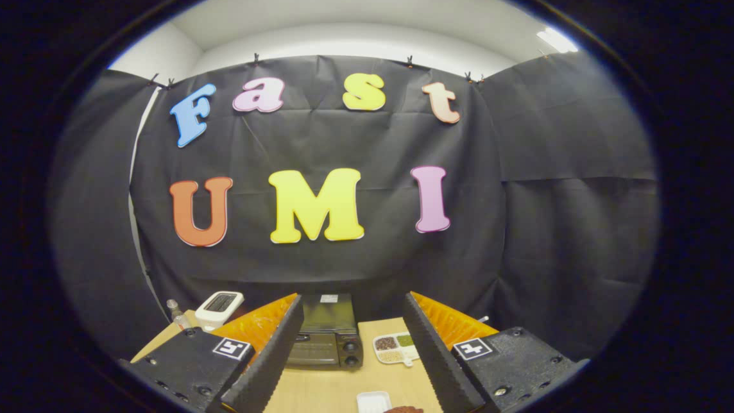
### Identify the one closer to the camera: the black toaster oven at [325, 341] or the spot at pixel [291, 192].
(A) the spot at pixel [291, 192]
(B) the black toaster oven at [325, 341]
B

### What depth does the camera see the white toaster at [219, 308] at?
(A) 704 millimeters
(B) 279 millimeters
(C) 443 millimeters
C

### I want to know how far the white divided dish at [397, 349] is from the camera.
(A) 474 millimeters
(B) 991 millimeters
A

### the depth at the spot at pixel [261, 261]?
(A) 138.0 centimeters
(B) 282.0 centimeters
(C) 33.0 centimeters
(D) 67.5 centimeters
D

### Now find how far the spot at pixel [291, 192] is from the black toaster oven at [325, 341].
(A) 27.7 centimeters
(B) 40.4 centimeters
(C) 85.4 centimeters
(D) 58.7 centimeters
D

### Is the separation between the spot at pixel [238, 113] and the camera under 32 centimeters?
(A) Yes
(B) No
B

